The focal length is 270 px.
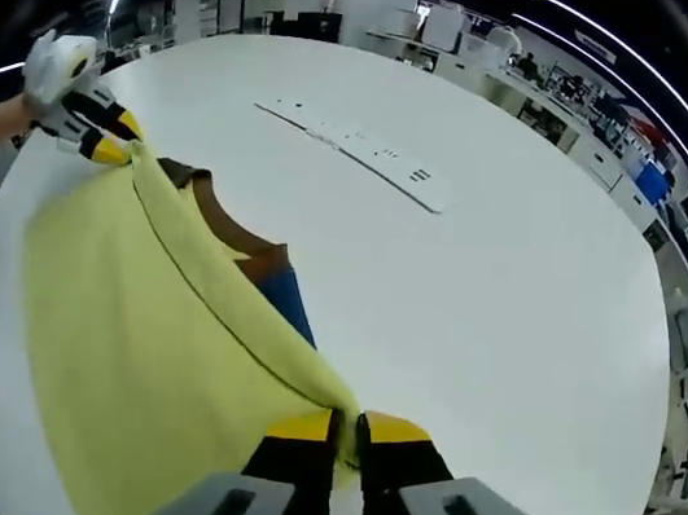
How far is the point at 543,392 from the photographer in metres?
0.139

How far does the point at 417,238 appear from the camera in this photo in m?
0.206

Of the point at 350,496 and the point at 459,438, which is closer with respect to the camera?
the point at 350,496

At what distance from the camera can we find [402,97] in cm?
43.0

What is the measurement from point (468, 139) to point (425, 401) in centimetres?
38.1

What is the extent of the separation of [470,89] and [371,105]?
1.801 meters

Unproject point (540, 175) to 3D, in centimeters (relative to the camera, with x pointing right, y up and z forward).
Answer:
(32.6, 14.7, 35.7)

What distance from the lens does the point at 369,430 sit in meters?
0.087

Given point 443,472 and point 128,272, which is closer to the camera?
point 443,472

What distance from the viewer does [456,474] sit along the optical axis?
10.5 centimetres

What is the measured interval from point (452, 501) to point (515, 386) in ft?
0.436

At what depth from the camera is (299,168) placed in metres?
0.240

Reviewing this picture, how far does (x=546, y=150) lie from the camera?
46.3 cm

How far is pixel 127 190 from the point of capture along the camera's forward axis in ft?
0.595

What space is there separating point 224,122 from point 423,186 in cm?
25.1

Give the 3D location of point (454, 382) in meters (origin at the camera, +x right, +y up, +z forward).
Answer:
(0.066, -0.072, 0.140)

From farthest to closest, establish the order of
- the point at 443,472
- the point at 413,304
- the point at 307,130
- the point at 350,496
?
the point at 307,130 → the point at 413,304 → the point at 350,496 → the point at 443,472

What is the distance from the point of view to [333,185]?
0.230 meters

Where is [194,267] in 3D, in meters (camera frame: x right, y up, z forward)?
(-0.087, -0.004, 0.144)

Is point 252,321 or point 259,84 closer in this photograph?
point 252,321

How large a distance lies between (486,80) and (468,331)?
2133 millimetres

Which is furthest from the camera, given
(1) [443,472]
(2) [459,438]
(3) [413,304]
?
(3) [413,304]

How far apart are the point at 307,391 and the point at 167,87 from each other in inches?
24.99
